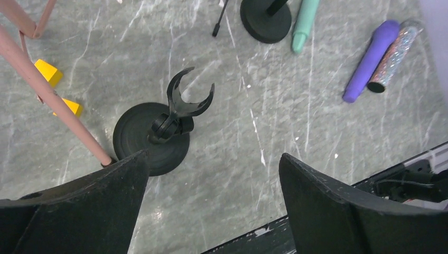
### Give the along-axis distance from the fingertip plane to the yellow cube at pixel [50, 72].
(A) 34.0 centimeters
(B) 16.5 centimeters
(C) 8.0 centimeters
B

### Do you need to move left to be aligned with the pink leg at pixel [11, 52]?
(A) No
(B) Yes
B

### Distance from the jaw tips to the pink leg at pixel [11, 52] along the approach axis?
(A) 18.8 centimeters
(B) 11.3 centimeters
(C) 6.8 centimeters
C

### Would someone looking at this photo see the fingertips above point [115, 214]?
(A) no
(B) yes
B

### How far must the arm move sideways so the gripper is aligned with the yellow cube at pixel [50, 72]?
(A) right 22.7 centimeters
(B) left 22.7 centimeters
B

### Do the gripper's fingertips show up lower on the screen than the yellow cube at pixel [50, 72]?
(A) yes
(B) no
A

